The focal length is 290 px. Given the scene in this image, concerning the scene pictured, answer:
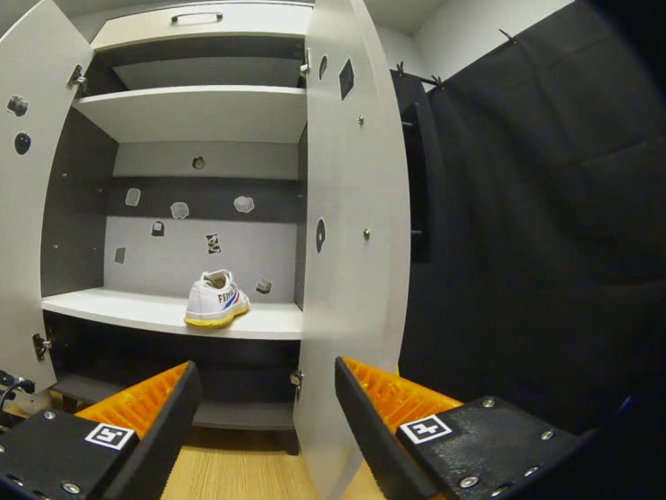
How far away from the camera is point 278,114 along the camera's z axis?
52.7cm

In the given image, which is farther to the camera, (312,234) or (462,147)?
(462,147)

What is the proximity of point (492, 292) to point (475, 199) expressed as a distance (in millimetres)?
359

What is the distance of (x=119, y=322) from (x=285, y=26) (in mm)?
718

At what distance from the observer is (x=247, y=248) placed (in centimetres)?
67.3

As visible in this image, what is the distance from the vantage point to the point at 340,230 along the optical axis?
0.272m

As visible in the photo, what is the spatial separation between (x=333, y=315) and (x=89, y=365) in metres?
0.587

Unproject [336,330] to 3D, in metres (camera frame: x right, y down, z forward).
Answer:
(0.006, 0.086, 0.263)

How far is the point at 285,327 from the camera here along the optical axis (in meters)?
0.442

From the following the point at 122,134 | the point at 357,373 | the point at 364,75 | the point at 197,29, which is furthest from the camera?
the point at 122,134

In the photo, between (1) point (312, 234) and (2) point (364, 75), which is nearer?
(2) point (364, 75)

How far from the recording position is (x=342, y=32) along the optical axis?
0.221 metres

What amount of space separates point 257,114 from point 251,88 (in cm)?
9.4

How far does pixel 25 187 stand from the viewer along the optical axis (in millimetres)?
243

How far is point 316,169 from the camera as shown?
14.50 inches

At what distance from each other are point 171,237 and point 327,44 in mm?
596

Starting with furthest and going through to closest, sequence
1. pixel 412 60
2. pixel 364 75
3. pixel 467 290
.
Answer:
pixel 412 60 > pixel 467 290 > pixel 364 75

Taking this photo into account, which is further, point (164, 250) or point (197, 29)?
point (164, 250)

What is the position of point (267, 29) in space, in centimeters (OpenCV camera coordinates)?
(-9.4, -50.3, 40.2)

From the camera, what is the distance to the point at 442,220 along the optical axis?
103.5 cm

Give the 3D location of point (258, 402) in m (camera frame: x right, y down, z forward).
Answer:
(-0.118, 0.333, 0.459)

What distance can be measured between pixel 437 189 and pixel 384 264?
991mm

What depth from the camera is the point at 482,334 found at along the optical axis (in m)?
0.820
